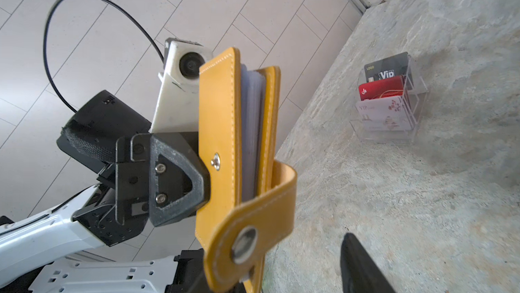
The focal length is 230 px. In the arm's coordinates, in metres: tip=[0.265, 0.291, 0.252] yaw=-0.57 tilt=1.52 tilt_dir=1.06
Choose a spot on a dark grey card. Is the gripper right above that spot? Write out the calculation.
Dark grey card: pixel (386, 68)
Where the gripper would land: (284, 247)
Error right in the picture ≈ 0.079 m
Error up in the picture ≈ 0.324 m
Picture right, in the arm's axes = (cos(yaw), sin(yaw)) = (cos(-0.57), sin(-0.57)) = (0.842, -0.540)
Picture up, in the arm's axes = (-sin(yaw), cos(yaw)) = (0.540, 0.842)
Move = error right * picture right + error up * picture up = 0.079 * (0.842, -0.540) + 0.324 * (0.540, 0.842) = (0.241, 0.230) m
Goal = tip + move = (0.265, 0.291) + (0.241, 0.230) = (0.506, 0.521) m
Length of the move = sqrt(0.241^2 + 0.230^2) = 0.333 m
Lined up (within 0.02 m)? 0.333 >= 0.02, so no
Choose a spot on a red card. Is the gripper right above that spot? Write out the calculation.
Red card: pixel (379, 89)
Where the gripper would land: (284, 247)
Error right in the picture ≈ 0.050 m
Error up in the picture ≈ 0.304 m
Picture right, in the arm's axes = (cos(yaw), sin(yaw)) = (cos(-0.57), sin(-0.57)) = (0.842, -0.540)
Picture up, in the arm's axes = (-sin(yaw), cos(yaw)) = (0.540, 0.842)
Move = error right * picture right + error up * picture up = 0.050 * (0.842, -0.540) + 0.304 * (0.540, 0.842) = (0.206, 0.229) m
Goal = tip + move = (0.265, 0.291) + (0.206, 0.229) = (0.471, 0.520) m
Length of the move = sqrt(0.206^2 + 0.229^2) = 0.308 m
Lined up (within 0.02 m)? 0.308 >= 0.02, so no
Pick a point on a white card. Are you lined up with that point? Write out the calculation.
White card: pixel (383, 113)
Where the gripper would land: (284, 247)
Error right in the picture ≈ 0.030 m
Error up in the picture ≈ 0.276 m
Picture right, in the arm's axes = (cos(yaw), sin(yaw)) = (cos(-0.57), sin(-0.57)) = (0.842, -0.540)
Picture up, in the arm's axes = (-sin(yaw), cos(yaw)) = (0.540, 0.842)
Move = error right * picture right + error up * picture up = 0.030 * (0.842, -0.540) + 0.276 * (0.540, 0.842) = (0.174, 0.216) m
Goal = tip + move = (0.265, 0.291) + (0.174, 0.216) = (0.439, 0.507) m
Length of the move = sqrt(0.174^2 + 0.216^2) = 0.277 m
Lined up (within 0.02 m)? 0.277 >= 0.02, so no
